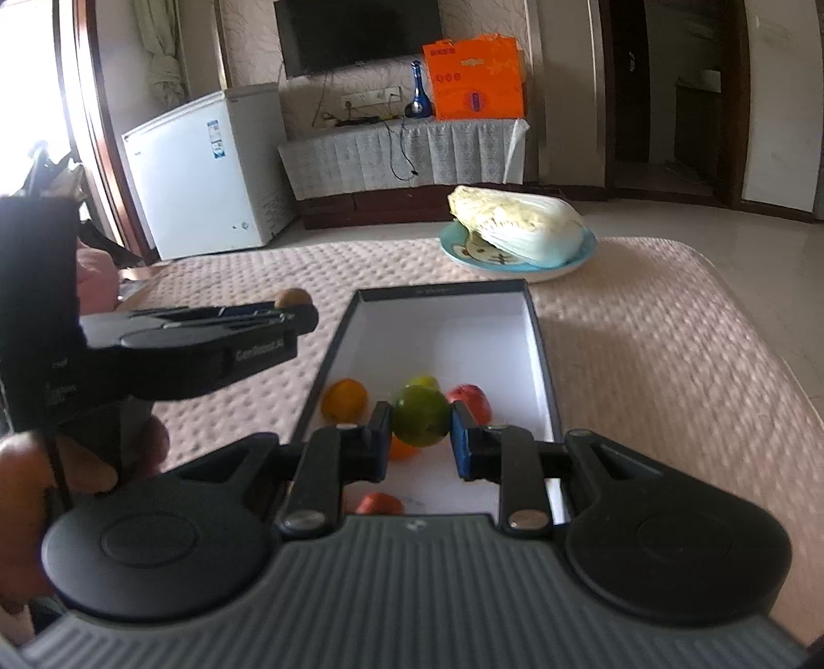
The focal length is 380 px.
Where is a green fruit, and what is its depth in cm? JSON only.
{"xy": [422, 414], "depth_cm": 13.1}
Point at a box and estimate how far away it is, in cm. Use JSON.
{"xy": [459, 333], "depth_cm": 36.7}
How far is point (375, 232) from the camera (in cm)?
182.3
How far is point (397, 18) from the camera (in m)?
1.54
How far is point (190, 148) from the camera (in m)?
1.54
